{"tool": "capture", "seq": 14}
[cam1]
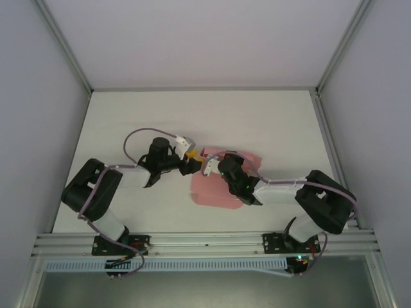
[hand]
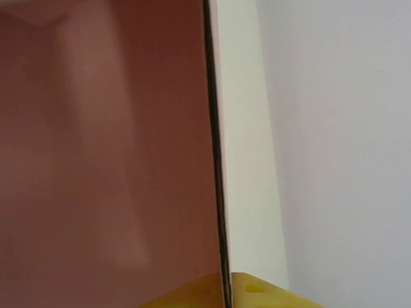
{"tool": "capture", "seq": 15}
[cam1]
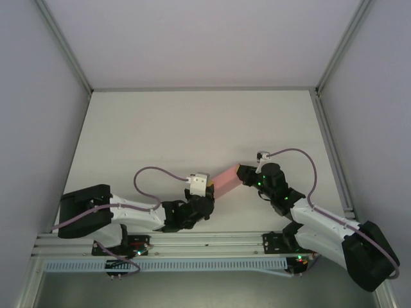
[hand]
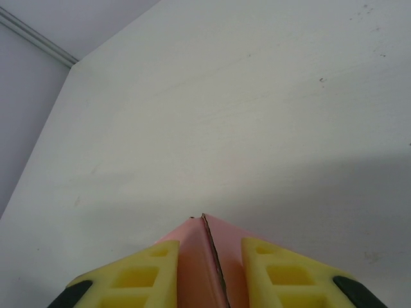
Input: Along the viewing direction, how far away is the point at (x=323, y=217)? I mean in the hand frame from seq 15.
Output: Roughly 162 mm from the viewpoint.
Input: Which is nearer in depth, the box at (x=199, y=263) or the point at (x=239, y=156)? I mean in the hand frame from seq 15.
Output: Should be the box at (x=199, y=263).
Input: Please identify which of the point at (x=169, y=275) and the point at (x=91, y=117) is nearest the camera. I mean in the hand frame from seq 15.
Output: Looks like the point at (x=169, y=275).
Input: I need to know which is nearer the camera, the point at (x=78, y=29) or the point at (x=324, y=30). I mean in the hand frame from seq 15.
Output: The closer one is the point at (x=324, y=30).
